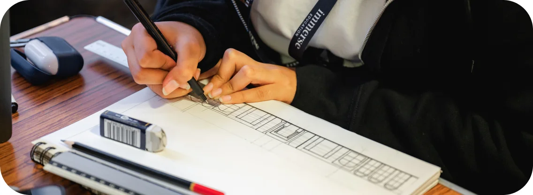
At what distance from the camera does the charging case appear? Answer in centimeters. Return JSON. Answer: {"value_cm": 65.3}
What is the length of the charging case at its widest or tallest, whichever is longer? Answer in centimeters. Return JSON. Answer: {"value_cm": 6.5}
